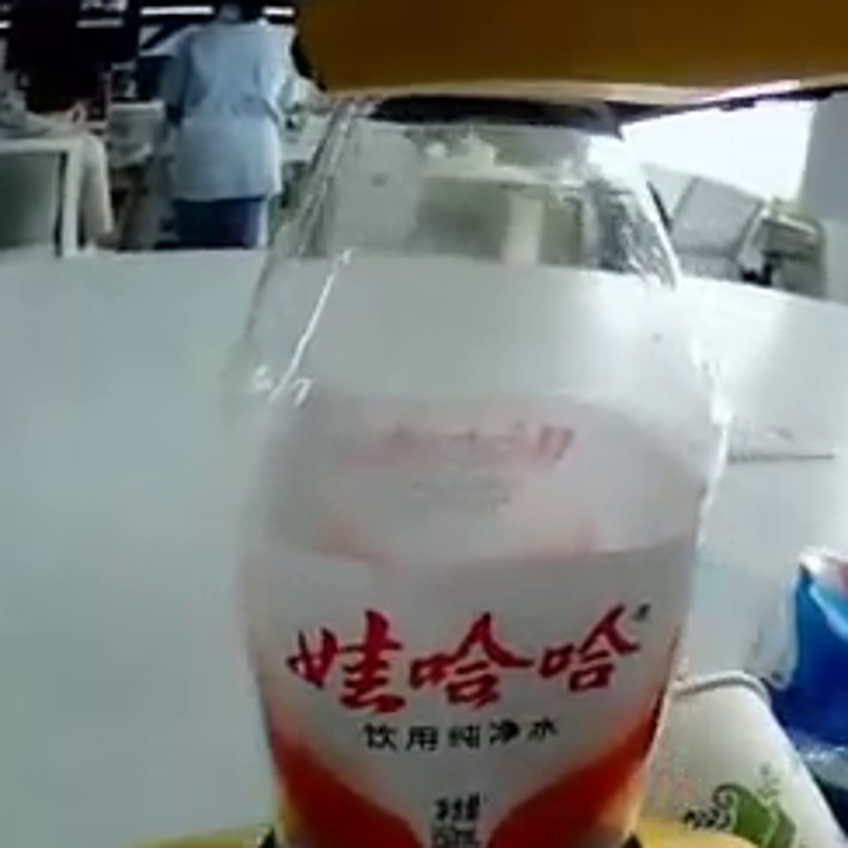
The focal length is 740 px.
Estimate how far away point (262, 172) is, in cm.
230.7
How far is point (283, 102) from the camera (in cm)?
224.3
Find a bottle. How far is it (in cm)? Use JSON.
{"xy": [474, 377], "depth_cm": 6.4}
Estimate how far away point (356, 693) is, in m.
0.072
